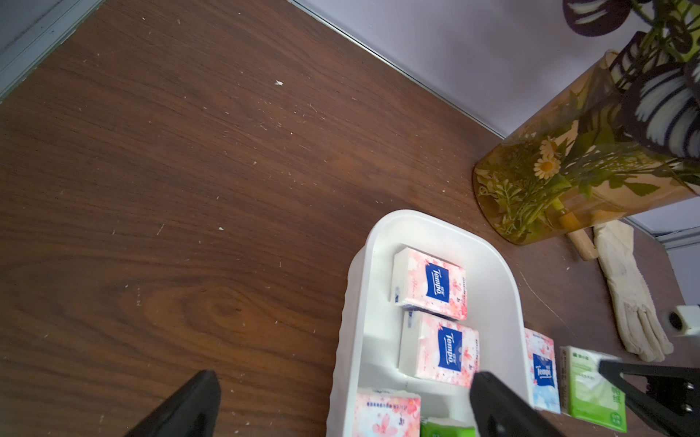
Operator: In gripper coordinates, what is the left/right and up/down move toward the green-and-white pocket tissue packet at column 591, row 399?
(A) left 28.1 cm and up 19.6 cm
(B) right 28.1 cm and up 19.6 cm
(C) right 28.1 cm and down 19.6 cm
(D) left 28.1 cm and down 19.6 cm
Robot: (C)
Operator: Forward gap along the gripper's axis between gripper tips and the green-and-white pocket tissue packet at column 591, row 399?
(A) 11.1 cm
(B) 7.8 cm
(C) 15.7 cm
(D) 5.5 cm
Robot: (A)
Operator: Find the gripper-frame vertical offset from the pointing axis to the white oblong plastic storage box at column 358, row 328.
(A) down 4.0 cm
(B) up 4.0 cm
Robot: (A)
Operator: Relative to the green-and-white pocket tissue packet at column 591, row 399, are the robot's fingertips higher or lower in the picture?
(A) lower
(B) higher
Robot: (B)
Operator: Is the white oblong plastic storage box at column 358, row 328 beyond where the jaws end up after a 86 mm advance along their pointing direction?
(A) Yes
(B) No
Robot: (B)
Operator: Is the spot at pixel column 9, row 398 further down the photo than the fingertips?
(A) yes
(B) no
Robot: (A)
